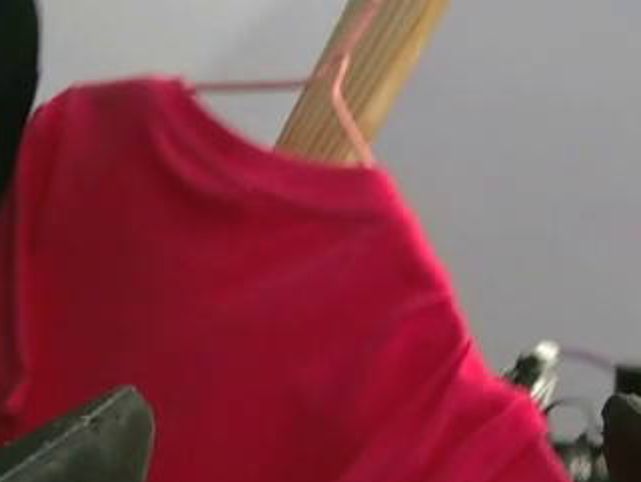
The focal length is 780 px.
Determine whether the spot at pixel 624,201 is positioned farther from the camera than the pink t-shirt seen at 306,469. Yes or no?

yes

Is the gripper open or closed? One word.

Open

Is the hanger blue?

No, the hanger is pink.

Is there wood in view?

Yes, a wooden beam.

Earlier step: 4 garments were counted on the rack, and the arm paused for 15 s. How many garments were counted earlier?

4 garments

